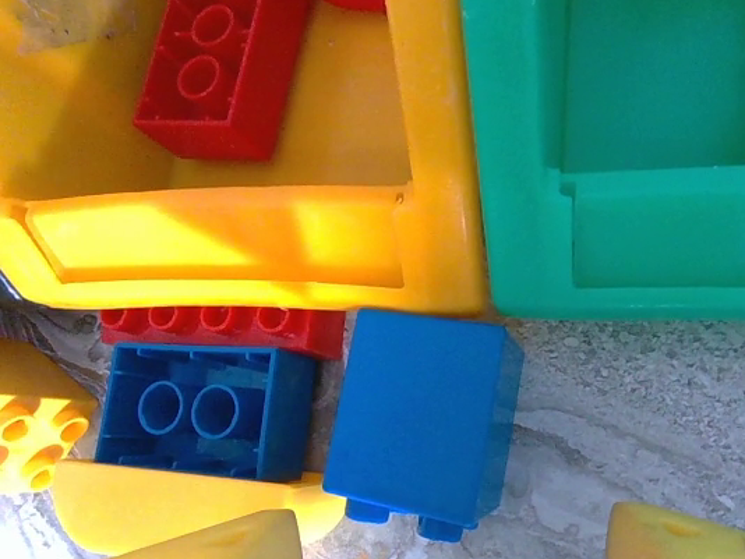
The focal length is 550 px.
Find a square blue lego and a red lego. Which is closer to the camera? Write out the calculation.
Square blue lego: at (429, 395), depth: about 10.7 cm
Red lego: at (309, 332), depth: about 13.2 cm
Depths: 10.7 < 13.2
Answer: square blue lego
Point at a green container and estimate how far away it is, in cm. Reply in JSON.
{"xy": [634, 204], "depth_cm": 9.0}
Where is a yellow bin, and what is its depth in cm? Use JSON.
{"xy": [360, 215], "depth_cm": 10.3}
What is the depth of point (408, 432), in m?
0.11
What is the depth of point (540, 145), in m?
0.09
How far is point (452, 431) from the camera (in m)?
0.10
